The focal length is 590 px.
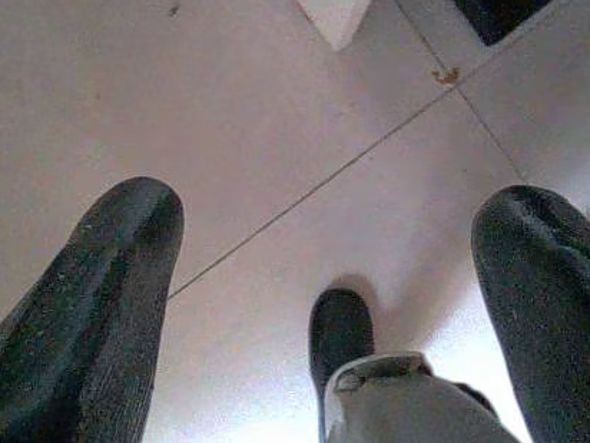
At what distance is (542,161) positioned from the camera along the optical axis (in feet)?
2.092

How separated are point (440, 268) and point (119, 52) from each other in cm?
41.5

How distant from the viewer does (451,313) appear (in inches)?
24.91

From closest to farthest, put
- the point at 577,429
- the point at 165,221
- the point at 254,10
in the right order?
1. the point at 577,429
2. the point at 165,221
3. the point at 254,10

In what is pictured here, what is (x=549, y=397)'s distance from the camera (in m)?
0.080

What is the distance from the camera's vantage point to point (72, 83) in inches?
24.06

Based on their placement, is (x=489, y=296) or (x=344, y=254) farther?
(x=344, y=254)

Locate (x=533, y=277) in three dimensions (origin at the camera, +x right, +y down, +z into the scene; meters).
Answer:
(0.034, 0.008, 0.083)

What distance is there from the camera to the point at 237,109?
0.611 metres

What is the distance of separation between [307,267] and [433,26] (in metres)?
0.293

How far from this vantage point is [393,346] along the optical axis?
0.625m

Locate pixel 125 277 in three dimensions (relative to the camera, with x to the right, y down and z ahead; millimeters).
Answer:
(-21, 7, 72)

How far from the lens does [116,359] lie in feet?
0.224

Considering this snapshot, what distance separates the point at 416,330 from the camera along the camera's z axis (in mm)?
631

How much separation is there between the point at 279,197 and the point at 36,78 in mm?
291

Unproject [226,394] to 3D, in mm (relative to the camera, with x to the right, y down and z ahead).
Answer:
(-73, 184, 628)

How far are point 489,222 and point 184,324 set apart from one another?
0.558 meters

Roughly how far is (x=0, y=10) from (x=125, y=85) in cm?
15.9

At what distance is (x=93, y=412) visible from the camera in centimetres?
6.2

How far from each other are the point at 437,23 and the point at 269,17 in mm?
181

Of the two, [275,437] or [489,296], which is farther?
[275,437]

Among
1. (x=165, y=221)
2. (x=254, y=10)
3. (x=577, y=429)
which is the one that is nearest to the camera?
(x=577, y=429)

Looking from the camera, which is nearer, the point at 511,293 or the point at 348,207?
the point at 511,293
